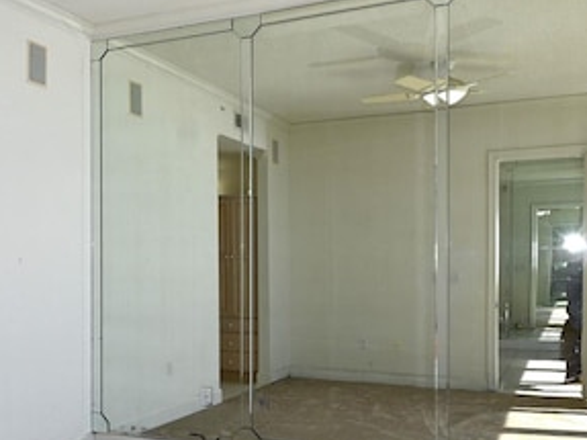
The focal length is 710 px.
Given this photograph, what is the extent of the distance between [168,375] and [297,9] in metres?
2.66

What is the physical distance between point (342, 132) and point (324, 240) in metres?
0.74

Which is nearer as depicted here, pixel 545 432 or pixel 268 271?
pixel 545 432

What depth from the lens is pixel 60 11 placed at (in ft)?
14.8

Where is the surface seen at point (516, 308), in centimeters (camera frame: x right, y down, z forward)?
(131, 53, 439)

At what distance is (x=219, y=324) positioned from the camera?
5114 millimetres

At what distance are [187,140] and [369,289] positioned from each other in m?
1.69

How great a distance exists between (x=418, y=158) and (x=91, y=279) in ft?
7.69

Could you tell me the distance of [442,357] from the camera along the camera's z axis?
14.6 feet

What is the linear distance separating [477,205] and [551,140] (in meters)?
0.56

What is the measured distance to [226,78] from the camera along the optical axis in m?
4.89

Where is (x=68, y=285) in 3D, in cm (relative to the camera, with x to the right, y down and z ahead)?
(-150, 44, 462)

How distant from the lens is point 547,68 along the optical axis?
4446mm

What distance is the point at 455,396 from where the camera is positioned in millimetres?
4390

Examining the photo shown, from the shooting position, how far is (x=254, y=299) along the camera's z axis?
5.05m

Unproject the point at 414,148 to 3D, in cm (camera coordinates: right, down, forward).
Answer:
(74, -44, 461)

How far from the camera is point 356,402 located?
4695mm

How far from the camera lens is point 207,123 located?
16.7 ft

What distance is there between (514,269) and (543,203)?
0.42m

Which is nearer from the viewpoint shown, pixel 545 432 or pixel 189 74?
pixel 545 432
